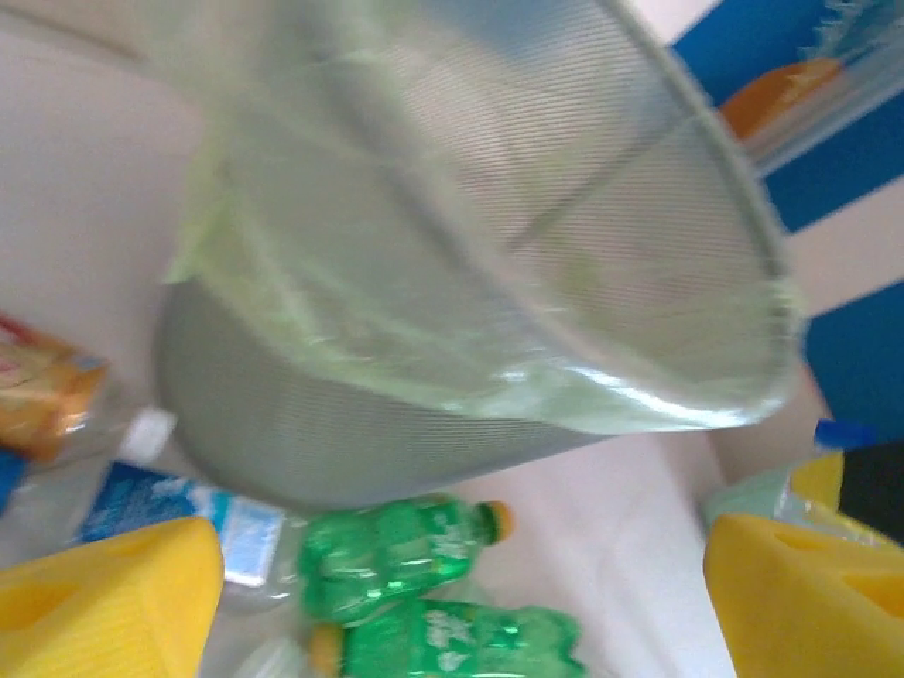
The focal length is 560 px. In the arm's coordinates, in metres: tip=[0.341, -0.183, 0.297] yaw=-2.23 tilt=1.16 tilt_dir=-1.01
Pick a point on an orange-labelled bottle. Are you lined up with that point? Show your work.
Orange-labelled bottle: at (43, 389)
Spot straight below the gripper: (121, 655)
Error right in the image ≈ -0.076 m
Error up in the image ≈ 0.103 m
Image right, in the arm's axes = (cos(yaw), sin(yaw)) = (cos(-2.23), sin(-2.23)) = (-0.612, -0.790)
Image up, in the arm's axes = (-sin(yaw), cos(yaw)) = (0.790, -0.612)
Move = error right × image right + error up × image up = -0.076 × (-0.612, -0.790) + 0.103 × (0.790, -0.612) = (0.128, -0.003) m
Goal = tip + move = (0.341, -0.183) + (0.128, -0.003) = (0.469, -0.186) m
Distance to move = √(0.128² + (-0.003)²) = 0.128 m
Lined up (within 0.02 m)? 0.128 ≥ 0.02, so no
